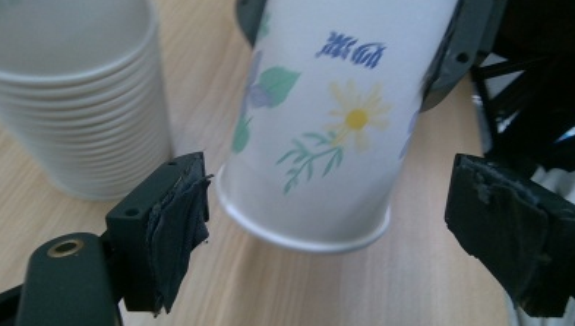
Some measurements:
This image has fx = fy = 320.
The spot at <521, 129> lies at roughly 12.9 inches from the camera.
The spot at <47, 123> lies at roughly 4.8 inches from the camera.
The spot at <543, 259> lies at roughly 2.3 inches from the camera.
